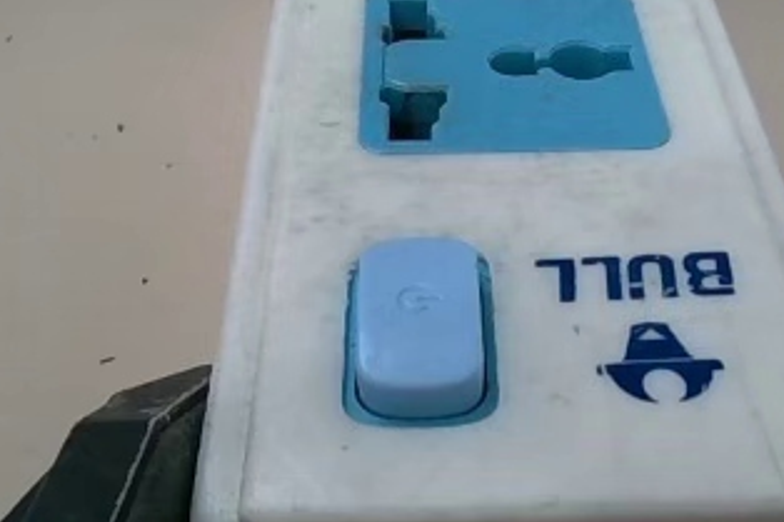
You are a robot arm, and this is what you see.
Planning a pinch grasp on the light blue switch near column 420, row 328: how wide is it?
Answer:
11 millimeters
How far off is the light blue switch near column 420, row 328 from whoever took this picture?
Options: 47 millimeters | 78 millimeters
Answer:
78 millimeters
